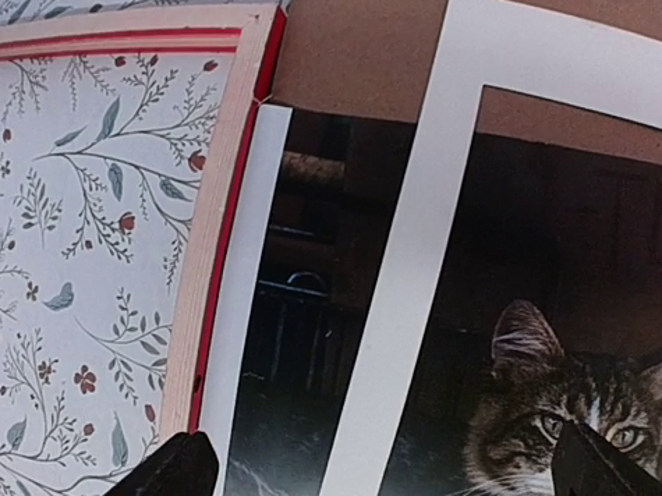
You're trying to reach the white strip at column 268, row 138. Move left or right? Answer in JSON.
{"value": "left"}
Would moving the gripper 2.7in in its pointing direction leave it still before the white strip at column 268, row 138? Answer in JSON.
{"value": true}
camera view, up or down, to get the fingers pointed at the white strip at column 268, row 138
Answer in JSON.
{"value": "up"}
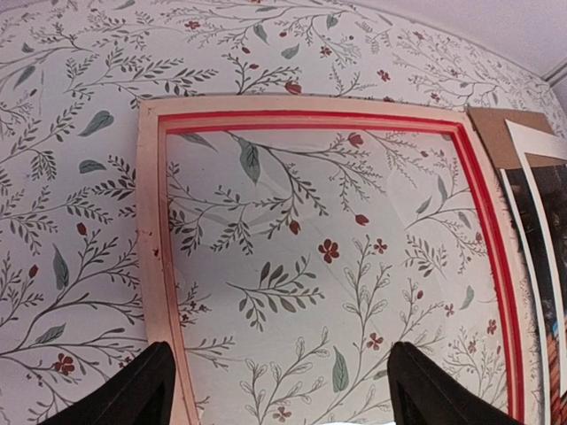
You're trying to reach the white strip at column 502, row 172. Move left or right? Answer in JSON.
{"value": "right"}
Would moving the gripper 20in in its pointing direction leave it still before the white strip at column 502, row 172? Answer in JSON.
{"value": false}
